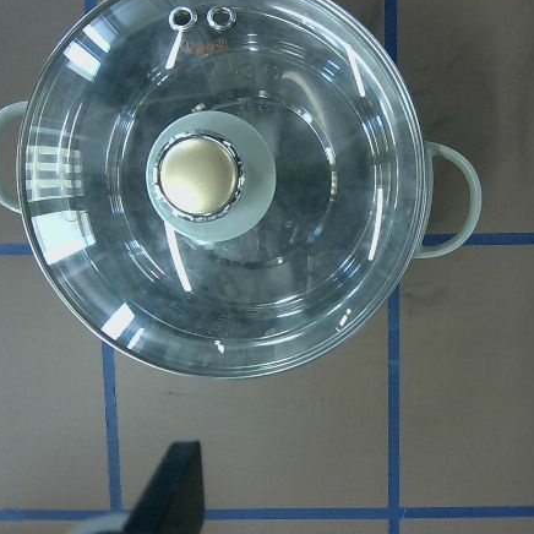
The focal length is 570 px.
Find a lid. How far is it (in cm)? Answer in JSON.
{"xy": [222, 168], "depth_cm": 27.2}
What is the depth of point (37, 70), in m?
0.46
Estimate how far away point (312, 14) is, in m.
0.33
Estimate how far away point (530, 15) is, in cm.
45.0
